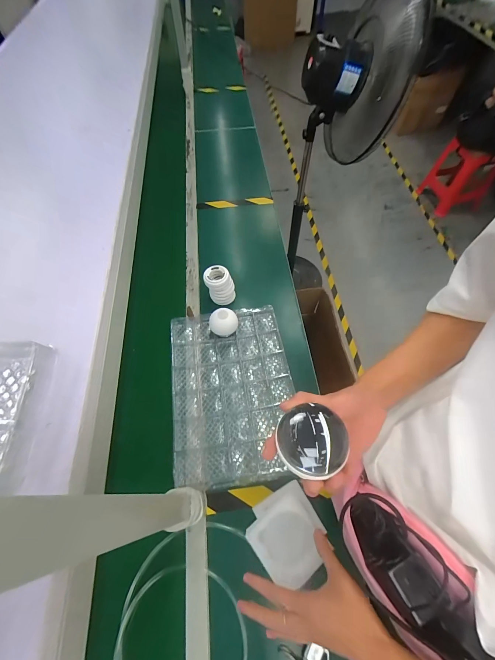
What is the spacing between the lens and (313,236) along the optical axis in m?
2.171

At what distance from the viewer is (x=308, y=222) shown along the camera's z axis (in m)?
2.210

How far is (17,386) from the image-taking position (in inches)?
10.99

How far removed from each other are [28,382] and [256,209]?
3.612 ft

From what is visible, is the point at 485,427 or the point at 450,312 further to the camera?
the point at 450,312

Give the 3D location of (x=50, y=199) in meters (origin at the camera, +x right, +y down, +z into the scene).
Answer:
(-0.987, -0.656, 1.428)

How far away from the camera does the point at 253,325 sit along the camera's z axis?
2.764 feet

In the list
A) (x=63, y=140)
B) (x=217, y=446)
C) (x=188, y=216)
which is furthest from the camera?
(x=63, y=140)

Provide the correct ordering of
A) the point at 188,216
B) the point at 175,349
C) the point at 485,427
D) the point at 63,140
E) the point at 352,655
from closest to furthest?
the point at 485,427 → the point at 352,655 → the point at 175,349 → the point at 188,216 → the point at 63,140

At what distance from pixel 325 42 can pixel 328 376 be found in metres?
1.298

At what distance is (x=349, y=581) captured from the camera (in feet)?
1.208

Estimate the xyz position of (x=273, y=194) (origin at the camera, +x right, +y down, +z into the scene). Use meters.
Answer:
(0.222, -1.143, 2.394)

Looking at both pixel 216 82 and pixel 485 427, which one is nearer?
pixel 485 427

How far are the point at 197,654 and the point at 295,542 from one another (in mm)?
287

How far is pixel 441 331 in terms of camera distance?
0.407m

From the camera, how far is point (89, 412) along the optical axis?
0.941 ft

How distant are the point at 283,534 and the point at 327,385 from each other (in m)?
1.062

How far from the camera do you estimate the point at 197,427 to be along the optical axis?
69.3 cm

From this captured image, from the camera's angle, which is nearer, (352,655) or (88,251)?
(352,655)

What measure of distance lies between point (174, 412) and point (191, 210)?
2.671ft

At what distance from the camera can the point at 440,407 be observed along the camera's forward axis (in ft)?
1.189

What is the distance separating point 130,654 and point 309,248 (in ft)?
6.847

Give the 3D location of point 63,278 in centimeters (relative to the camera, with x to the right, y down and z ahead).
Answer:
(-97.4, -27.5, 151.0)
